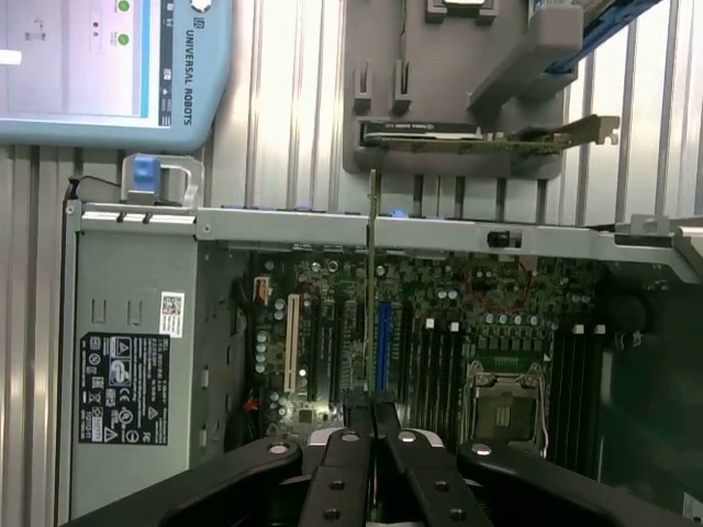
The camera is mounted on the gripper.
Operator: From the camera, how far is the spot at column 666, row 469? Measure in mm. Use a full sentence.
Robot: In camera coordinates, the spot at column 666, row 469 has a depth of 321 mm.
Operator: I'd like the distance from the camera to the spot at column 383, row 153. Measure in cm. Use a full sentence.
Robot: From the lens, the spot at column 383, row 153 is about 37.5 cm away.
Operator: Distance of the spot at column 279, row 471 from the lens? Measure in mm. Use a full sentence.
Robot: The spot at column 279, row 471 is at a depth of 93 mm.
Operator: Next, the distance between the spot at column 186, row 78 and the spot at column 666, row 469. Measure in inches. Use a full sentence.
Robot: Taking depth into account, the spot at column 186, row 78 and the spot at column 666, row 469 are 19.4 in apart.
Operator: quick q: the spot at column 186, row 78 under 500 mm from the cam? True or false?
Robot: true
